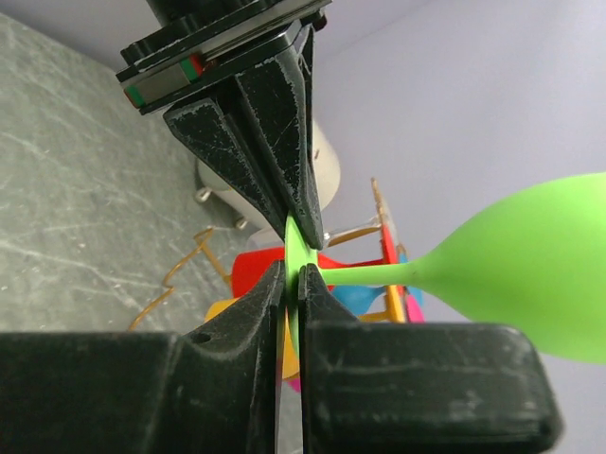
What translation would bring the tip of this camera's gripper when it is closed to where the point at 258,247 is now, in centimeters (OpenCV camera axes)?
(-11.6, 3.6, 71.7)

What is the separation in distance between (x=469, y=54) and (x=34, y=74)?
0.745 m

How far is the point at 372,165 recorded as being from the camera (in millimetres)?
821

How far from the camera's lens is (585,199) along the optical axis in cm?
14.8

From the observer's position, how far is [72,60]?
54.8 centimetres

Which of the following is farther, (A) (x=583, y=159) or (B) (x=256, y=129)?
(A) (x=583, y=159)

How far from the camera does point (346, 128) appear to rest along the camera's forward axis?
84.2cm

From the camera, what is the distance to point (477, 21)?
0.739 metres

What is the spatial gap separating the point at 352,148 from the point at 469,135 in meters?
0.243

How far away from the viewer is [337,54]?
84.8cm

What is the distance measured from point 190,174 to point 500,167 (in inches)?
23.80

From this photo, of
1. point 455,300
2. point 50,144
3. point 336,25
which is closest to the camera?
point 455,300

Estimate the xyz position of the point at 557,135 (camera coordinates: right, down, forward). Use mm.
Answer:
(461, -166, 688)

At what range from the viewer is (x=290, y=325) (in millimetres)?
138

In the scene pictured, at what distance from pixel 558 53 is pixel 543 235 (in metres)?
0.725

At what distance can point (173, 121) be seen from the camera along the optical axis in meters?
0.143

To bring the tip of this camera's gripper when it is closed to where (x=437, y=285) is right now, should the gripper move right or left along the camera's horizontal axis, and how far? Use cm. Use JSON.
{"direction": "right", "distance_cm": 6.3}

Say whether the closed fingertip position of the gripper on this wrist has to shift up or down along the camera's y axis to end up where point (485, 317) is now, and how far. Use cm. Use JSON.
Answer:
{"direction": "down", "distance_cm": 2.6}

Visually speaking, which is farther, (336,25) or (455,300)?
(336,25)

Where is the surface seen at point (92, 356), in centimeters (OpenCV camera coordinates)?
(-1.9, 1.2, 3.2)

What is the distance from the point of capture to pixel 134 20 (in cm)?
58.3

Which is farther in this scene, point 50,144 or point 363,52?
point 363,52

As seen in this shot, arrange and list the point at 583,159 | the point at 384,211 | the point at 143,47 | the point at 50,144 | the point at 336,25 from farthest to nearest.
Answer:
1. the point at 336,25
2. the point at 583,159
3. the point at 50,144
4. the point at 384,211
5. the point at 143,47

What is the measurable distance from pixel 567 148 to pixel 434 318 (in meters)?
0.408

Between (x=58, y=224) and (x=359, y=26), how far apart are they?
0.681 meters

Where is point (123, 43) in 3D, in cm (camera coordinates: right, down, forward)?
(-31.4, -30.5, 61.9)

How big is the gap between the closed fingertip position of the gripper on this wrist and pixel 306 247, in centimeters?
2.5
